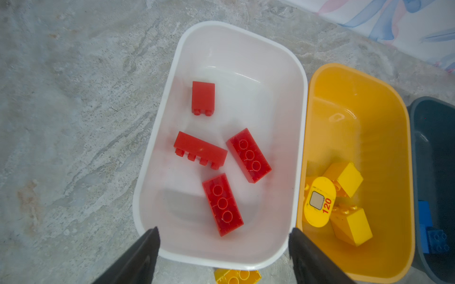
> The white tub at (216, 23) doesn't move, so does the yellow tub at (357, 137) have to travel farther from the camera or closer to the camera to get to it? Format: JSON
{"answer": "closer"}
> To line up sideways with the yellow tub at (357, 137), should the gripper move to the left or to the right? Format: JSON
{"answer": "right"}
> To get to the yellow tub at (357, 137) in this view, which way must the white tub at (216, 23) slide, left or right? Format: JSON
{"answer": "right"}
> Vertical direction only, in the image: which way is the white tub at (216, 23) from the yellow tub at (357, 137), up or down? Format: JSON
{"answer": "up"}
